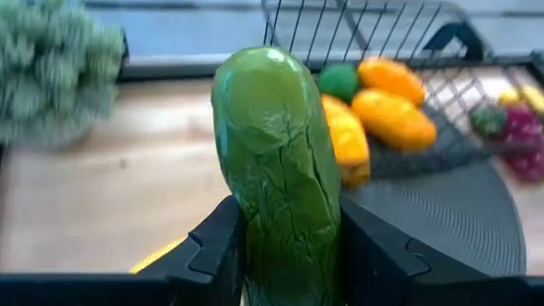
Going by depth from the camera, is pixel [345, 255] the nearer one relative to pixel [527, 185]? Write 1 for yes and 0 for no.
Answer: 1
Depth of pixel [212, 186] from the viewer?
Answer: About 355 millimetres.
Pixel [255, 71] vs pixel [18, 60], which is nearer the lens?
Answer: Pixel [255, 71].
